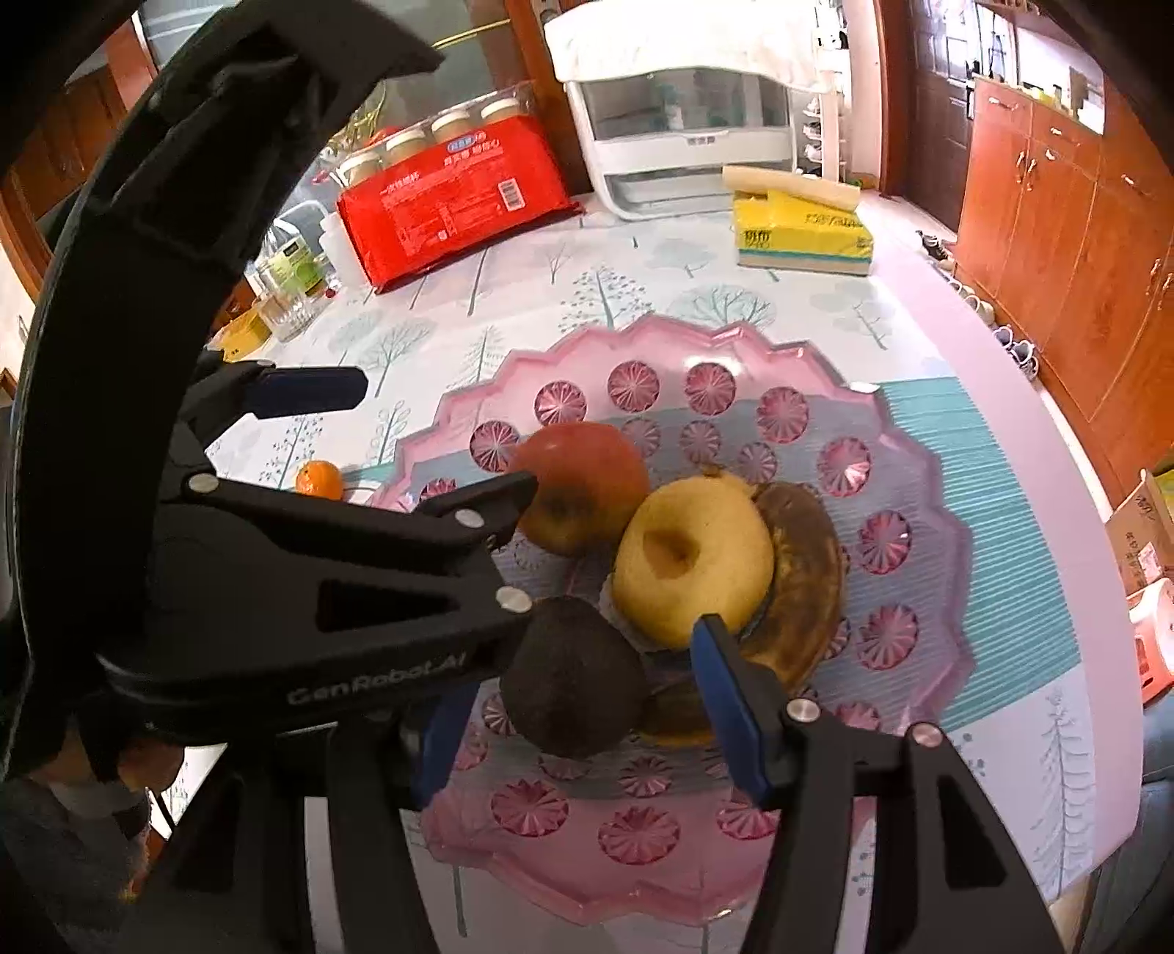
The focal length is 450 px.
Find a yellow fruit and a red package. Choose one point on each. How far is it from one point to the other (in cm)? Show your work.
Yellow fruit: at (695, 555), depth ≈ 16.3 cm
Red package: at (475, 187), depth ≈ 44.7 cm
Difference in the image plane ≈ 45.5 cm
Depth difference = 44.7 − 16.3 = 28.4 cm
Total distance = √(difference in the image plane² + depth difference²) = √(45.5² + 28.4²) = 53.6 cm
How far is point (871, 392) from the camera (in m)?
0.177
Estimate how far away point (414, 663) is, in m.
0.069
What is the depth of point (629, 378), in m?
0.245
